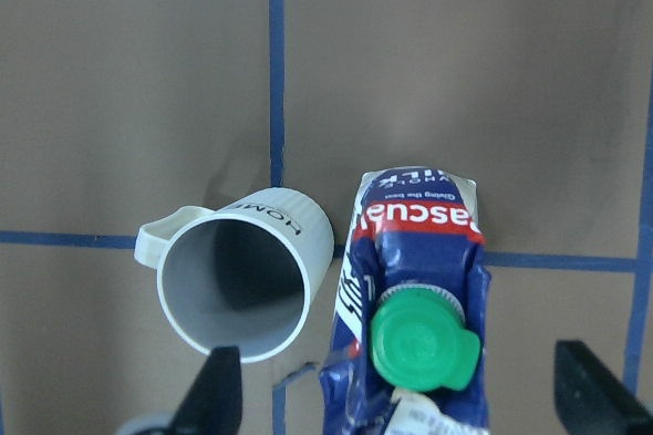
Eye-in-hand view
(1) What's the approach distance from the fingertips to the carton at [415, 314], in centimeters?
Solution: 0.6 cm
